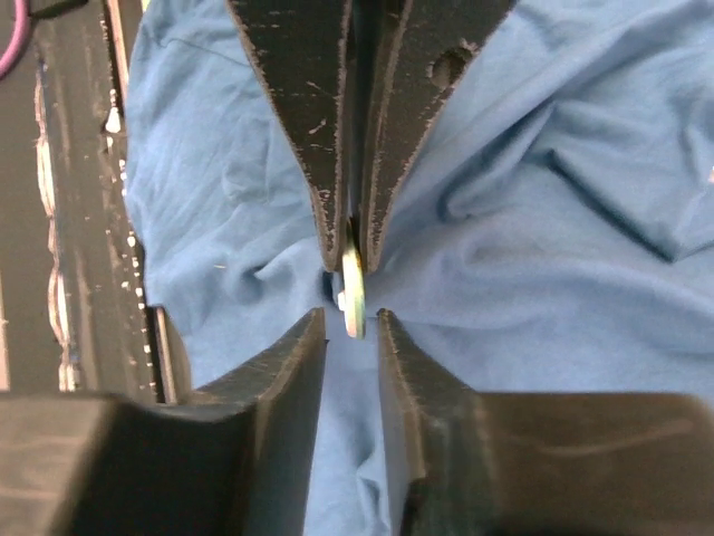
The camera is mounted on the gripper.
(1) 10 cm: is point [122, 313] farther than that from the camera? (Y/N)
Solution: Y
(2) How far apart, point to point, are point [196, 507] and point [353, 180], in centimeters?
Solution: Straight line: 8.7 cm.
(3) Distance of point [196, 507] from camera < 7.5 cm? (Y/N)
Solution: Y
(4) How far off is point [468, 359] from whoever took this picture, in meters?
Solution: Depth: 0.262 m.
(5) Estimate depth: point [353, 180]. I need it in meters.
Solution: Looks like 0.117 m.
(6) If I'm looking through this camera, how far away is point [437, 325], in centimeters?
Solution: The depth is 26.8 cm.
